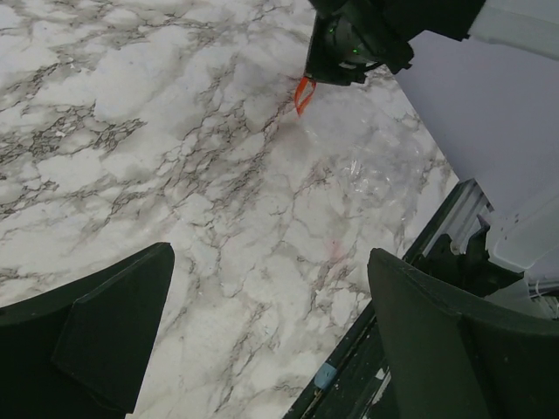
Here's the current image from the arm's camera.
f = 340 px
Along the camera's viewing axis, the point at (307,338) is 443 mm out.
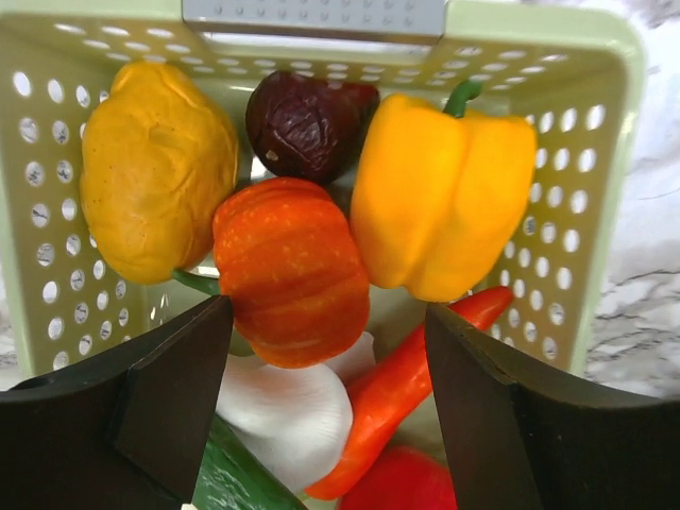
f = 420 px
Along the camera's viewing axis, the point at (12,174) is 137 mm out.
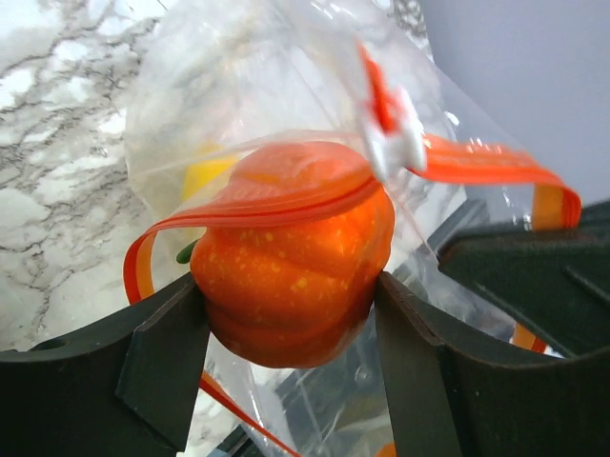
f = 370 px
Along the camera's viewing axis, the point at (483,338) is 80 mm out.
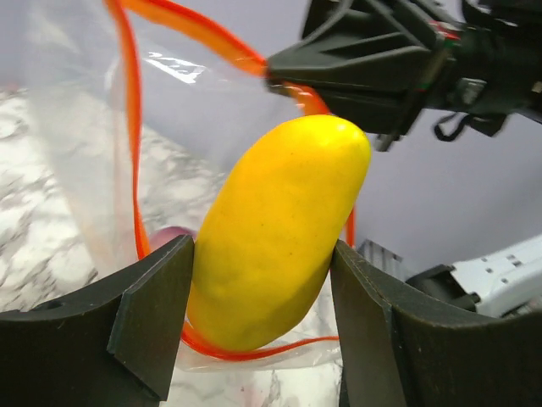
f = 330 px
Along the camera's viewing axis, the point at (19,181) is 427 mm out.
